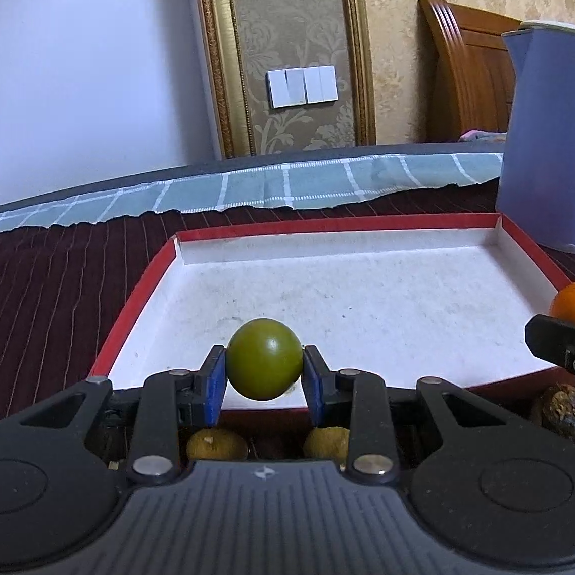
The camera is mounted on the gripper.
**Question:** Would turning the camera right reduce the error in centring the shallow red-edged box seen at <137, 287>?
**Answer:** no

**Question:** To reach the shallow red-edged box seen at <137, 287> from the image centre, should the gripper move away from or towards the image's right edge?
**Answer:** away from

